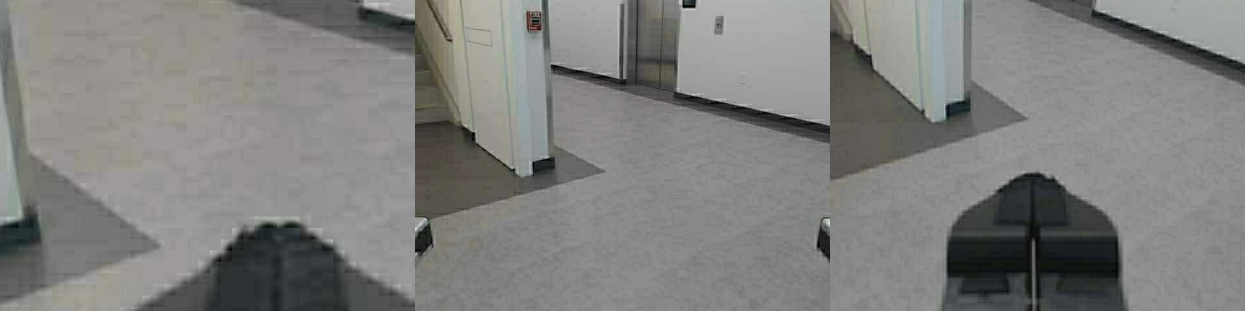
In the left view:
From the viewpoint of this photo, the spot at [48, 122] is 3.47 metres away.
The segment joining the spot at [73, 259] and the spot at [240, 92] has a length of 1.33 metres.
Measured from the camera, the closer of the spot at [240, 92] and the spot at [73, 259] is the spot at [73, 259].
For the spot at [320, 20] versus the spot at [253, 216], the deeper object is the spot at [320, 20].
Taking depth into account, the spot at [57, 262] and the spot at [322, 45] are 2.02 metres apart.
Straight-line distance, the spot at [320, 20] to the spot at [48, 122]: 1.62 metres.
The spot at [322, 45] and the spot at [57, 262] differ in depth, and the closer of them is the spot at [57, 262].
